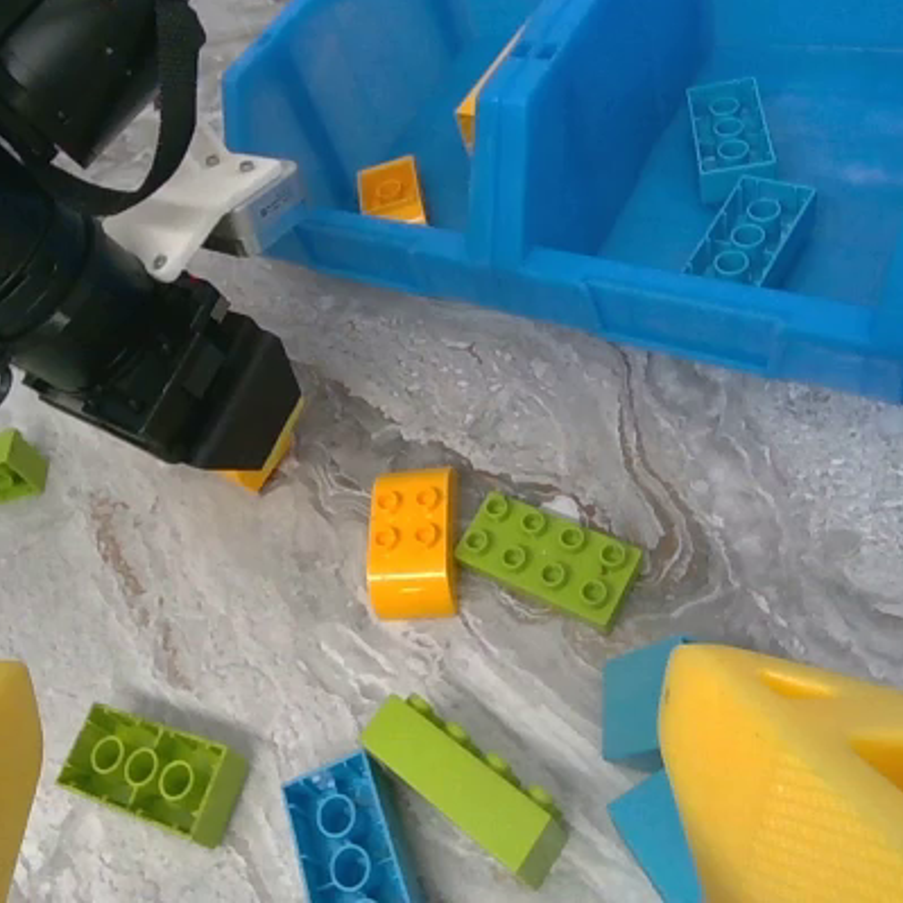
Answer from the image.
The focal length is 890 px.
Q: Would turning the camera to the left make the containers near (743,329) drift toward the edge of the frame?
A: Yes.
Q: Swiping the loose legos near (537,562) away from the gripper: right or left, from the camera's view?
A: Right.
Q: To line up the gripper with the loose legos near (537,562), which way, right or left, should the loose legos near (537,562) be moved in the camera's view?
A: Left.
